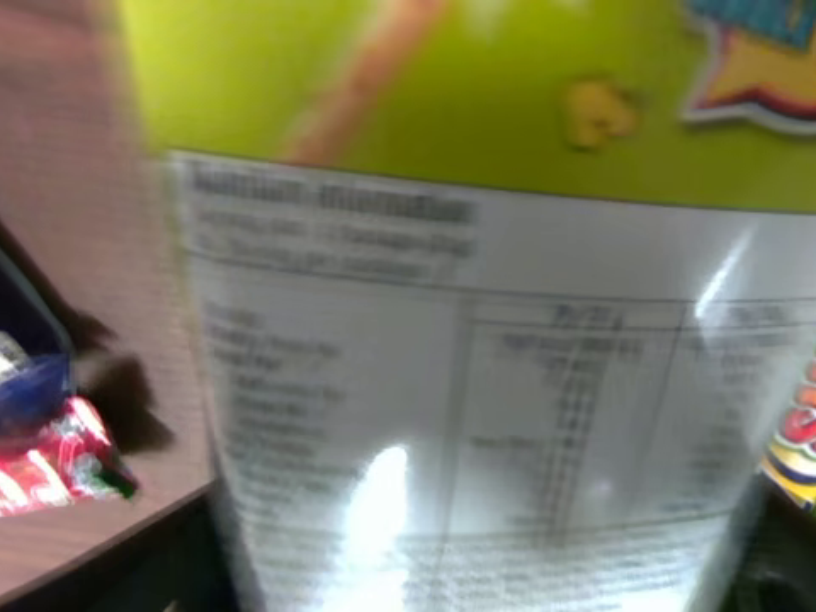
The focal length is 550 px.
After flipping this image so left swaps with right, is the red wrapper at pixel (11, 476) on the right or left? right
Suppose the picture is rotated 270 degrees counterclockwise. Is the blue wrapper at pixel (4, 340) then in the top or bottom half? top
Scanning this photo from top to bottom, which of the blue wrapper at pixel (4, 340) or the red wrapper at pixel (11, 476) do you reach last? the red wrapper
